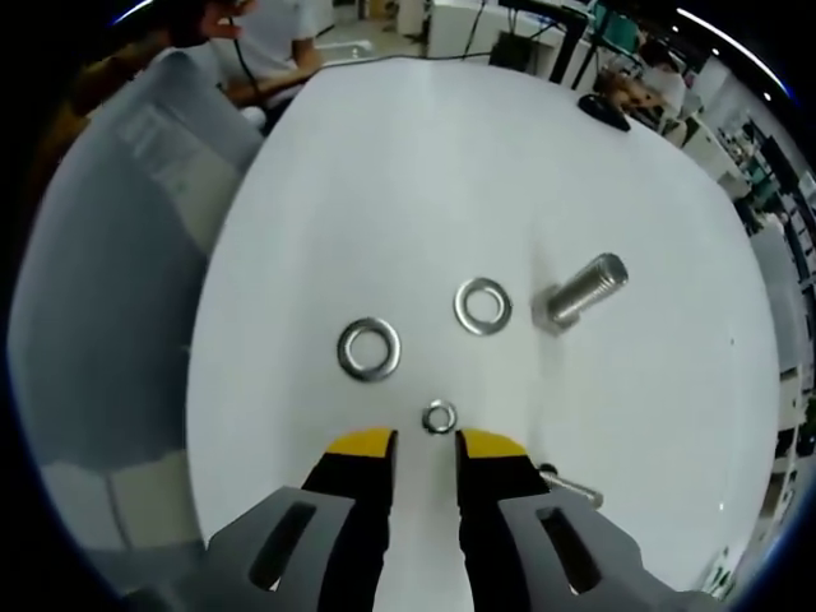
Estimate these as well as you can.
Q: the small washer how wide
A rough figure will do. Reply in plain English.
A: The small washer measures 19 millimetres across.
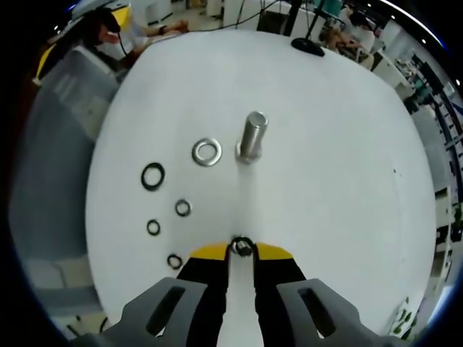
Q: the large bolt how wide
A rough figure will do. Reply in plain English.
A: The large bolt measures 19 millimetres across.
